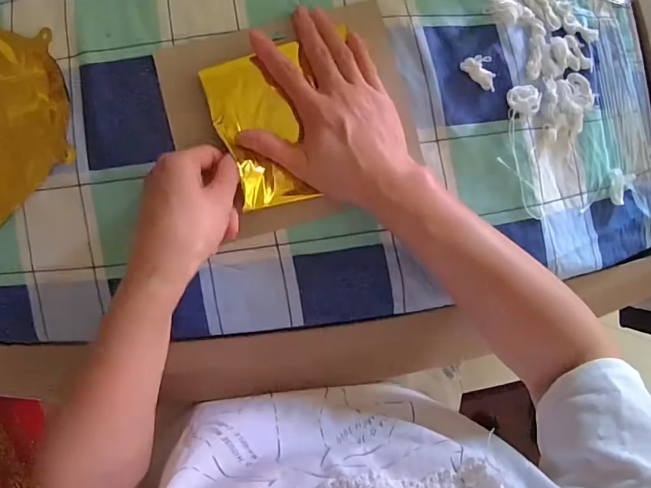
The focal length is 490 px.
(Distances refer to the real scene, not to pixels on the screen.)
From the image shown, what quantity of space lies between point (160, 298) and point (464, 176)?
263 mm

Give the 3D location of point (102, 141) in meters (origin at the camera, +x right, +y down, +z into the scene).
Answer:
(-0.175, -0.079, 0.346)

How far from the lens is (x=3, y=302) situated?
0.342 m

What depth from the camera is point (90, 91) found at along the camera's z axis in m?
0.342

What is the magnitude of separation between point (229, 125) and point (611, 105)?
392mm

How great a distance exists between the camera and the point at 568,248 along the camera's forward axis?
411mm

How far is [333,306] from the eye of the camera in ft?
1.261

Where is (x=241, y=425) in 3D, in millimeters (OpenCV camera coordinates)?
(-58, 135, 336)

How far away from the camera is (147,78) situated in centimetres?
35.0

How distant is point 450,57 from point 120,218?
30.7 cm

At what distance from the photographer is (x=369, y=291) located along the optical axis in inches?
15.31

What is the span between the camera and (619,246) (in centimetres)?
43.1

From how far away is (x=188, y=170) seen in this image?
309 millimetres

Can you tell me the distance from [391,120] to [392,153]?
29 millimetres

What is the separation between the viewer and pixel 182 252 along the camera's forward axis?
0.294m

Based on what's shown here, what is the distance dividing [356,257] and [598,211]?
25.5 cm

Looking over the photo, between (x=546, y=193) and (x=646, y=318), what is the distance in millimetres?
373

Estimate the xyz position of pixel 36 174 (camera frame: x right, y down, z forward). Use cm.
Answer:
(-23.3, -5.1, 34.0)
